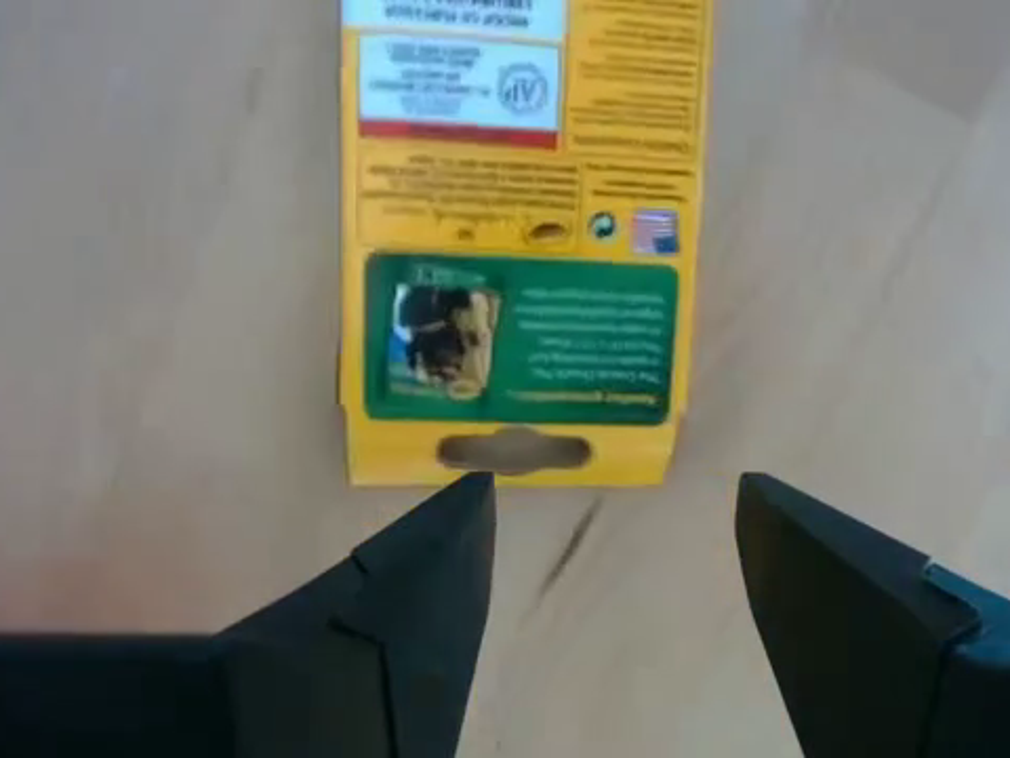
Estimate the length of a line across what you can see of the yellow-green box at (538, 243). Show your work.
Physical size ≈ 6.7 cm
Edge pixels: (342, 242), (698, 244)
Size in the image = √((698 − 342)² + (244 − 242)²) = 356 px
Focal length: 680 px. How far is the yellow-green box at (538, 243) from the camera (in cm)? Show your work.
Depth = focal length × physical size / size in the image = 680 × 6.7 / 356 = 12.8 cm
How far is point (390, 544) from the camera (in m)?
0.08
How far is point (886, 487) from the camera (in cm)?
16.4
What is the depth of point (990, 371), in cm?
16.2
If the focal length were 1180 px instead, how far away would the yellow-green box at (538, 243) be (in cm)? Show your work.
Depth = focal length × physical size / size in the image = 1180 × 6.7 / 356 = 22.2 cm
